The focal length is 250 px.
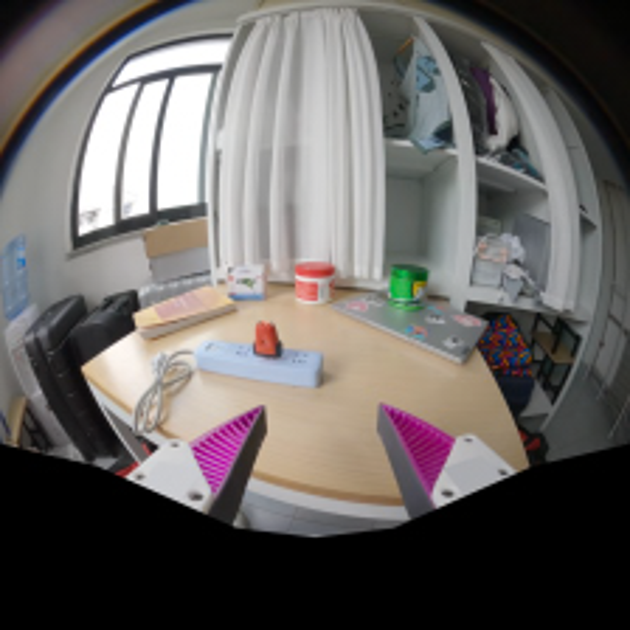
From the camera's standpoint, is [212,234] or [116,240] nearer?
[212,234]

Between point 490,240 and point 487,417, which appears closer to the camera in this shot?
point 487,417

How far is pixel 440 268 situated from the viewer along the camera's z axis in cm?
81.1

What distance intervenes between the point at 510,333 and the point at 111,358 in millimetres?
1205

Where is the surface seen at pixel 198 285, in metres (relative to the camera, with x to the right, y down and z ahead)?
(-0.493, -0.122, 0.949)

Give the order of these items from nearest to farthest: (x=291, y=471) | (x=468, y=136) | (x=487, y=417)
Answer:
(x=291, y=471)
(x=487, y=417)
(x=468, y=136)

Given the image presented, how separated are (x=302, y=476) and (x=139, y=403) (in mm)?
214

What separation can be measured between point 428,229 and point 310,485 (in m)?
1.102

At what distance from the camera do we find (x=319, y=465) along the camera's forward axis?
0.668 ft

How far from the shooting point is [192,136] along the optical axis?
1017 mm

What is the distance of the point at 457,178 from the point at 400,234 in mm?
635

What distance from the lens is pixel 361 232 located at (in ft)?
1.947

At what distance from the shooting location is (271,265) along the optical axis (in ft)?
2.274

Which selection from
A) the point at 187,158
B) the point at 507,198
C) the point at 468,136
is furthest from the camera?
the point at 187,158

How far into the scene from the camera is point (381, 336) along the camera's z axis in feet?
1.464

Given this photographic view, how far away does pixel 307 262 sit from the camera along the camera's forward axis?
62.0 cm

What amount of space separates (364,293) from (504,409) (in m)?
0.438

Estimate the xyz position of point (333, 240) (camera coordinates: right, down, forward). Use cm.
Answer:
(4.5, -18.9, 60.9)

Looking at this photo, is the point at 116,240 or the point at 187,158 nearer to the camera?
the point at 116,240

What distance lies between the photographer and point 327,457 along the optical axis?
21.3 cm

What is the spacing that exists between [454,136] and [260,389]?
32.82 inches

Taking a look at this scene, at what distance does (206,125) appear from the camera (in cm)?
99.4

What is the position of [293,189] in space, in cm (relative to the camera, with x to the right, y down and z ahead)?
(-6.1, -35.2, 63.2)
